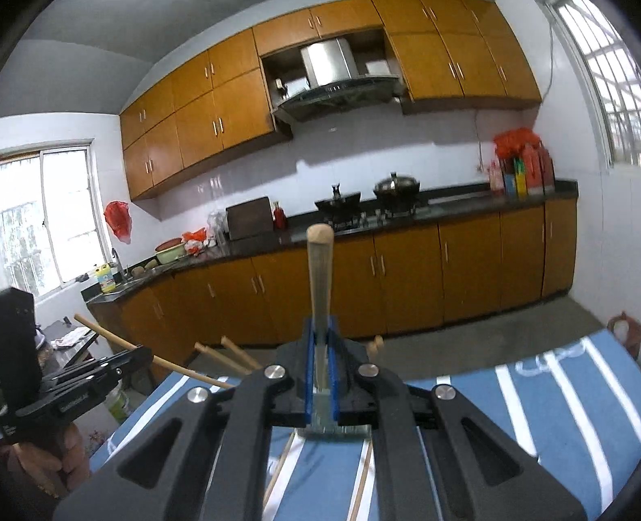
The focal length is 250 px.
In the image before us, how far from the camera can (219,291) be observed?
170.2cm

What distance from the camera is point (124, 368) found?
145 mm

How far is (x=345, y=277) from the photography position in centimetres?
149.6

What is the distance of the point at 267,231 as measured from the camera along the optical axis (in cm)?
206.2

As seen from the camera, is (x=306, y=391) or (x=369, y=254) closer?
(x=306, y=391)

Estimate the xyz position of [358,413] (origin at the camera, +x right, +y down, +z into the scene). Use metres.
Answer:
(0.011, 0.046, 0.064)

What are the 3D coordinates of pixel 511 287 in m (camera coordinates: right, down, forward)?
(1.264, 0.177, 1.295)

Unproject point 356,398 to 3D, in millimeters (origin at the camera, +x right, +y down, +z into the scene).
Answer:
(11, 43, 69)

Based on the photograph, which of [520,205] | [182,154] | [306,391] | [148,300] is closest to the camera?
[306,391]

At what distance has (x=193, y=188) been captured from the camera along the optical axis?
214.1cm

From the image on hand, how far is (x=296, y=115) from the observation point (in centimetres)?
159.7

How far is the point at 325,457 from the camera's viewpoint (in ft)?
1.06

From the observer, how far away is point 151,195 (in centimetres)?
207.2

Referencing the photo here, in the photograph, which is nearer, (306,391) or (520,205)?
(306,391)

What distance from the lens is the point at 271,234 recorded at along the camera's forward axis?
6.334ft

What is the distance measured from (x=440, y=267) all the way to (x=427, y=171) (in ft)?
2.68

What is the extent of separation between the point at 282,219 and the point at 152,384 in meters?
1.67

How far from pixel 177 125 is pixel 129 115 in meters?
0.82

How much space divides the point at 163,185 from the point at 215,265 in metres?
1.06

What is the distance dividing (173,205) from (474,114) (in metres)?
2.94

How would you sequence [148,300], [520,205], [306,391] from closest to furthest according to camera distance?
[306,391] < [520,205] < [148,300]

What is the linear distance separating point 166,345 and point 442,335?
1.97m

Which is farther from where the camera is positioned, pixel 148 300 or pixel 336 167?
pixel 336 167
